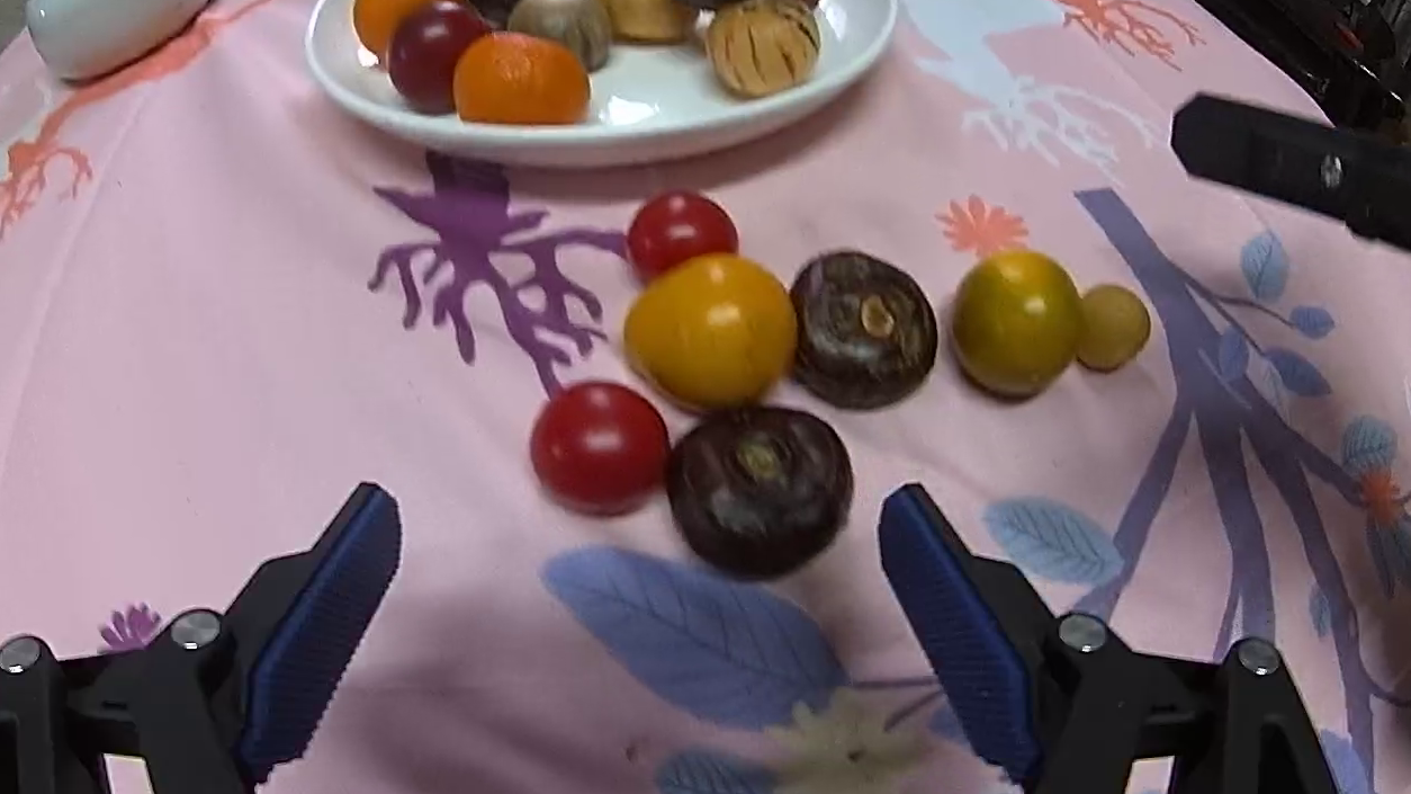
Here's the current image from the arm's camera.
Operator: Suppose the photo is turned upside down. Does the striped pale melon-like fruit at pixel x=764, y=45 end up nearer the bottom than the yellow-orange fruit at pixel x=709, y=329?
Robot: Yes.
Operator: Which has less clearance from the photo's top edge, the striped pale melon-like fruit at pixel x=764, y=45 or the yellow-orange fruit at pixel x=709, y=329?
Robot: The striped pale melon-like fruit.
